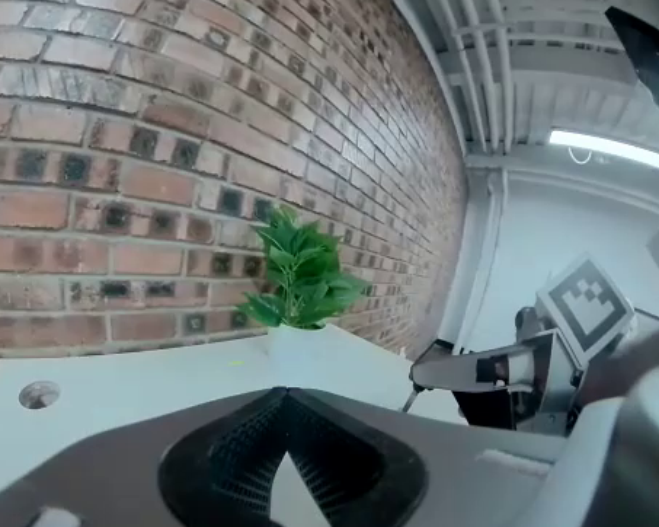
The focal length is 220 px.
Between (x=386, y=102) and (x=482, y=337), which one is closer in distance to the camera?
(x=386, y=102)

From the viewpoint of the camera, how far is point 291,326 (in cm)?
34.1

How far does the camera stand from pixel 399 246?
1.063 m

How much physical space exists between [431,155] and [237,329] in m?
1.436

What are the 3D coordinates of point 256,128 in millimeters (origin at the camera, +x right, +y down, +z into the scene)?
(-132, -270, 387)

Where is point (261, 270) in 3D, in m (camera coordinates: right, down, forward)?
(-0.147, 0.013, 0.460)

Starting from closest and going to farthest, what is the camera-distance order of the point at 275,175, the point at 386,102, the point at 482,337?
the point at 275,175, the point at 386,102, the point at 482,337

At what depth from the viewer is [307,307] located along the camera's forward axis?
14.50 inches

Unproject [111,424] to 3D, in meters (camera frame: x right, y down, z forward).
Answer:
(-0.232, 0.177, 0.127)

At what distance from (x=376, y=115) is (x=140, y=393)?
0.967 m

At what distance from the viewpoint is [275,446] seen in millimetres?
82

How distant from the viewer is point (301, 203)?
0.519 metres

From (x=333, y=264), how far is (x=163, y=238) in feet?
0.939

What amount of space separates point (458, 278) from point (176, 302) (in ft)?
11.328

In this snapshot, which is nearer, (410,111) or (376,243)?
(376,243)

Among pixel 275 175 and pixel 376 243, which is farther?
pixel 376 243

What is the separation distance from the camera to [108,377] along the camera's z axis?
185 mm

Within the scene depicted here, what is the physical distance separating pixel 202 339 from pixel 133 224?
254 mm

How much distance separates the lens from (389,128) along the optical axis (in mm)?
808

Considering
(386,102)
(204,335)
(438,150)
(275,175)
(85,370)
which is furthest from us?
(438,150)

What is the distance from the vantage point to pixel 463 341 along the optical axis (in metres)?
2.719

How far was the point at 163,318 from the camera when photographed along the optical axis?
303 mm

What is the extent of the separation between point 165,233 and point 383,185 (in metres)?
0.754
